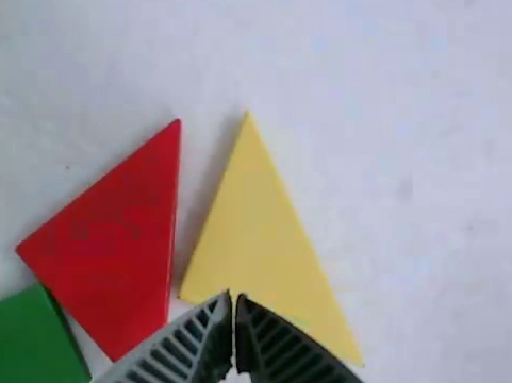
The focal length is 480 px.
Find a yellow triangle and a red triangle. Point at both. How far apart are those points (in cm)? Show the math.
Yellow triangle: pixel (260, 245), depth ≈ 15.3 cm
Red triangle: pixel (116, 245), depth ≈ 14.8 cm
Offset in the image plane ≈ 4.4 cm
Depth offset = 15.3 − 14.8 = 0.5 cm
Straight-line distance = √(offset in the image plane² + depth offset²) = √(4.4² + 0.5²) = 4.4 cm
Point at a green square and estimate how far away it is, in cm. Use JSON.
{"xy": [5, 356], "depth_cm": 14.0}
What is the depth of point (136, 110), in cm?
15.8
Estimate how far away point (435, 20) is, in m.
0.171
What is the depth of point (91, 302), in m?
0.147
